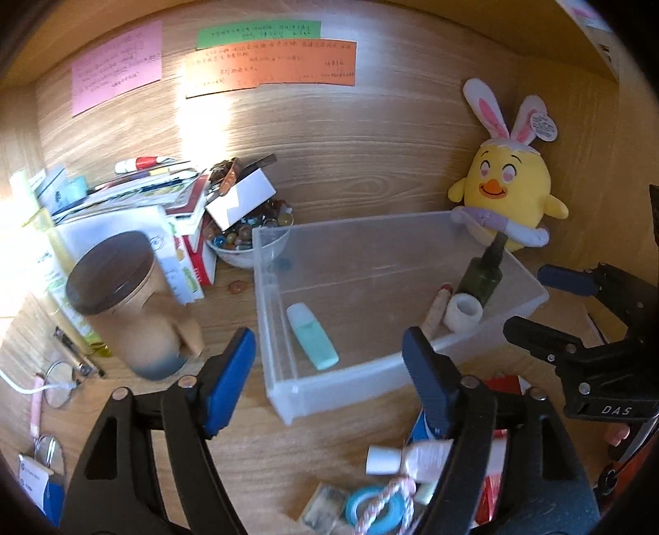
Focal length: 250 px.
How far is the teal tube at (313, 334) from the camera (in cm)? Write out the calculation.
Actual size ≈ 2.6 cm
Edge pixels: (299, 344), (323, 328)
Apparent size = sqrt((323 - 299)^2 + (344 - 328)^2) = 29 px
Depth = focal length * actual size / apparent size = 250 * 2.6 / 29 = 22.4 cm
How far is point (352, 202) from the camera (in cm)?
37.4
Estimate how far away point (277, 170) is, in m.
0.312
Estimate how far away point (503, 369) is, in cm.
19.9
